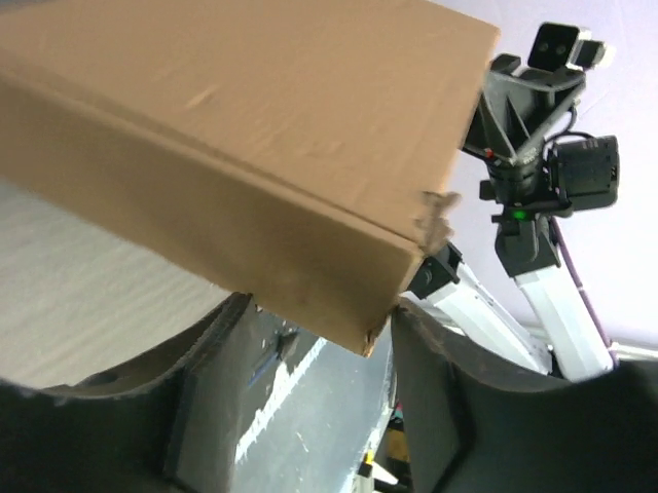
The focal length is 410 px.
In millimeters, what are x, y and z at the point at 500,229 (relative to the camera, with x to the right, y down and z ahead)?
(191, -21, 451)

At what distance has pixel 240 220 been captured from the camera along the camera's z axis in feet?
0.385

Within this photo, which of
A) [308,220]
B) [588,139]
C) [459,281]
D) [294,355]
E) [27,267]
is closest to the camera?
[308,220]

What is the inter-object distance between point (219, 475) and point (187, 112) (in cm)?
9.8

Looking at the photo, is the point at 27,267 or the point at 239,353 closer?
the point at 239,353

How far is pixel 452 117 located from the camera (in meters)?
0.133

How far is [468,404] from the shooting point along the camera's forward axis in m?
0.070

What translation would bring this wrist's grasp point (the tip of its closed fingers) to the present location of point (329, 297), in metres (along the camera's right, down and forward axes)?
(0.003, -0.003, -0.021)

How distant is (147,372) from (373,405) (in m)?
0.847

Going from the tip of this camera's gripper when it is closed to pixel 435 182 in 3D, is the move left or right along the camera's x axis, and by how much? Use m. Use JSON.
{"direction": "right", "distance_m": 0.033}

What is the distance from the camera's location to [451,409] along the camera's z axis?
7.8 centimetres

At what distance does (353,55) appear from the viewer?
0.145m

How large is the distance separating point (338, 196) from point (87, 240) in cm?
17.6

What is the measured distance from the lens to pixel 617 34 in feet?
1.974

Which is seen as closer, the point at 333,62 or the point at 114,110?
the point at 114,110

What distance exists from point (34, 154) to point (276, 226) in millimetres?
89

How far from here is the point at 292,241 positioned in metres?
0.115

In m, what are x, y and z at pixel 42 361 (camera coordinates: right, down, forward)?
(-0.147, 0.057, 0.204)

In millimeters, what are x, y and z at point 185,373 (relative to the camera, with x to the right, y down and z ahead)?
(-28, 24, 78)

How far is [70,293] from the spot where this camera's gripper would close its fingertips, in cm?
14.9

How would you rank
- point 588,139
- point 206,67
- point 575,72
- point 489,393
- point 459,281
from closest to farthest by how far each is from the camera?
point 489,393 < point 206,67 < point 575,72 < point 588,139 < point 459,281

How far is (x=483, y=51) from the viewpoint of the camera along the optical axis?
0.533 ft

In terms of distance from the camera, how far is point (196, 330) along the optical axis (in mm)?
102

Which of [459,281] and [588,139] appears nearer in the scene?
[588,139]

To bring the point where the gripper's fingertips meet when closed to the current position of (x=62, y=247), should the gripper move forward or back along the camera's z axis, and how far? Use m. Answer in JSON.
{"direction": "forward", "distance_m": 0.057}

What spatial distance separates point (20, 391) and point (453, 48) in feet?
0.567

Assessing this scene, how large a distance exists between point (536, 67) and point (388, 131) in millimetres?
333
